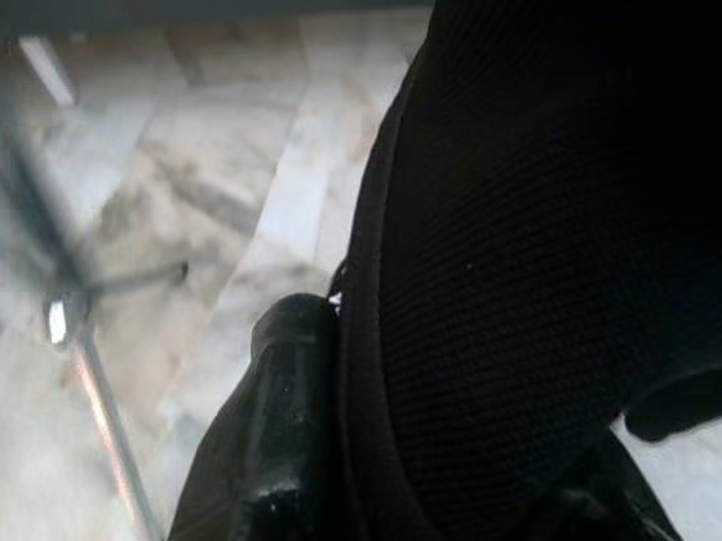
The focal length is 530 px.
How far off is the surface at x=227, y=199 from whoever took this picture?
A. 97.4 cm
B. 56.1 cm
A.

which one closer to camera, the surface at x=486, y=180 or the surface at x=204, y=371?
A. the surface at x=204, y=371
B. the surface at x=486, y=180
B.

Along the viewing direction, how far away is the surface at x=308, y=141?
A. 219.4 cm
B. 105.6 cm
B.

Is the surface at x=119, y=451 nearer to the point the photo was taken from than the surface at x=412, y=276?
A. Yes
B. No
B.

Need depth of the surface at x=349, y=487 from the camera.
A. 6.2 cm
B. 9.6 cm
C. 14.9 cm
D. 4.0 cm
A.

